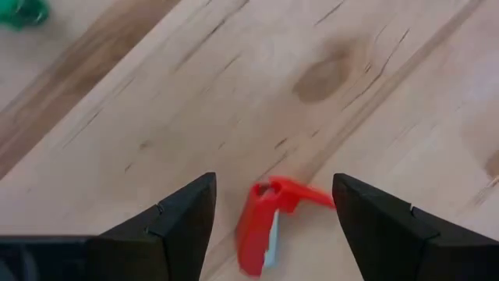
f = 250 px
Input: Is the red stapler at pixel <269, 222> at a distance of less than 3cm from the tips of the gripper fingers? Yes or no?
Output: yes
